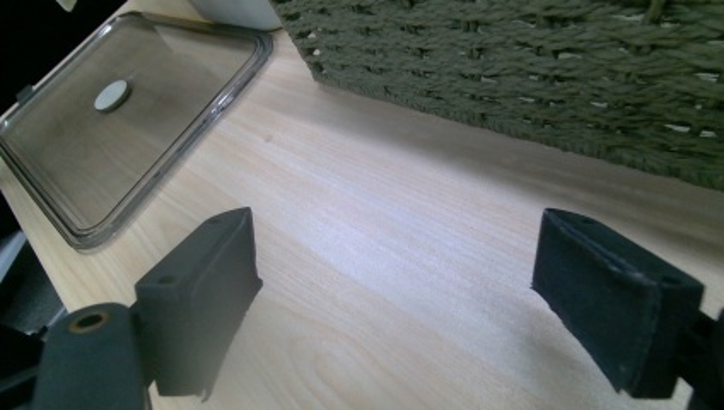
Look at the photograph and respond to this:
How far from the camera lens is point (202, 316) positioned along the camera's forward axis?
6.8cm

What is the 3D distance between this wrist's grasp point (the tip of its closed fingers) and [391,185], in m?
0.066

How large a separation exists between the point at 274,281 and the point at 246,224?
3.55 inches

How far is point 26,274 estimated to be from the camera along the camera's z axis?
4.301 feet

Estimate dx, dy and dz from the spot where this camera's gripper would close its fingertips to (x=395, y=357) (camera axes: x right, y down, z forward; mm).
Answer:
(4, 51, 25)

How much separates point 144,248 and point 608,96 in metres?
0.241

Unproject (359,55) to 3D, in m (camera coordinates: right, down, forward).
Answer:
(-0.001, -0.074, 0.186)

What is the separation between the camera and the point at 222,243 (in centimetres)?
7.9

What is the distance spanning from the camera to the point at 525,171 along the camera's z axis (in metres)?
0.155

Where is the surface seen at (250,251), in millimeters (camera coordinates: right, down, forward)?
(-28, 12, 93)

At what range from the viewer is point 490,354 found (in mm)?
126

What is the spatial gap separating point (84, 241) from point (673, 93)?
30.4 centimetres

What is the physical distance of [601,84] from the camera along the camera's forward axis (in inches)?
4.65

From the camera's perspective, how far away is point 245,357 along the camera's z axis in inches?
6.30

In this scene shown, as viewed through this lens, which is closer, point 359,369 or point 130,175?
point 359,369

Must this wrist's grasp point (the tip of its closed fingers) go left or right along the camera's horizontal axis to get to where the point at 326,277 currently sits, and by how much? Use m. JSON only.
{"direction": "left", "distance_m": 0.024}

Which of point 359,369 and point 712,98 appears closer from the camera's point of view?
point 712,98

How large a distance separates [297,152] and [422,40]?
0.310 feet

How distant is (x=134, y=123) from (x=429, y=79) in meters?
0.253

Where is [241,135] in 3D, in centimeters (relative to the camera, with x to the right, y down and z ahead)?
(-7.8, -4.4, 24.1)

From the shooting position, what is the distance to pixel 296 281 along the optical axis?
170mm

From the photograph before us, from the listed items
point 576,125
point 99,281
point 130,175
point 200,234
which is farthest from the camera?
point 130,175

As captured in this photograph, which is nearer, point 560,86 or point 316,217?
point 560,86

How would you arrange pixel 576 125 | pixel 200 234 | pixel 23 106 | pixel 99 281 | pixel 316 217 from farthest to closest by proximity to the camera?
pixel 23 106 > pixel 99 281 > pixel 316 217 > pixel 576 125 > pixel 200 234

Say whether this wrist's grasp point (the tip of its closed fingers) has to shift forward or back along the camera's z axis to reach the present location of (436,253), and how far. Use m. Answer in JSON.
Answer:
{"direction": "forward", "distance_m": 0.039}

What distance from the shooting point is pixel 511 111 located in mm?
153

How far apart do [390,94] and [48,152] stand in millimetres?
323
